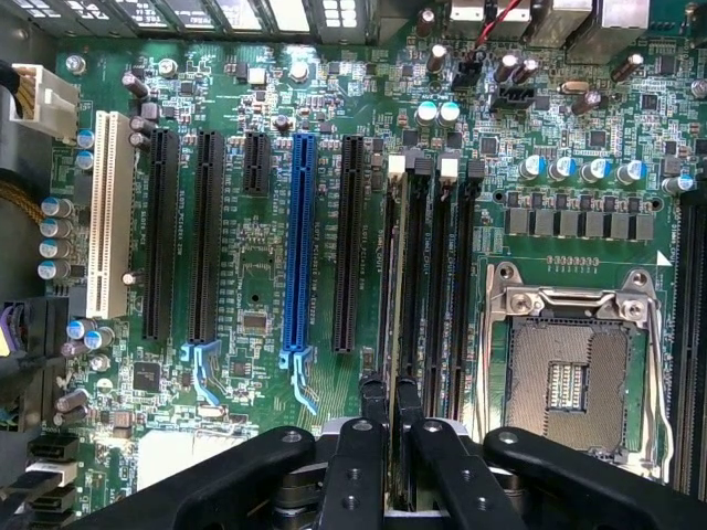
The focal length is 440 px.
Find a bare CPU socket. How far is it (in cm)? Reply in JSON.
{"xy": [576, 369], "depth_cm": 18.2}
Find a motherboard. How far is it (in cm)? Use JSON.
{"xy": [254, 275], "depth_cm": 19.0}
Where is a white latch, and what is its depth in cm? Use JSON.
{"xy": [394, 165], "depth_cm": 16.9}
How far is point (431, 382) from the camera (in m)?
0.18
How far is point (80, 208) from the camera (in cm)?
19.0
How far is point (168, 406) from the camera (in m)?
0.19
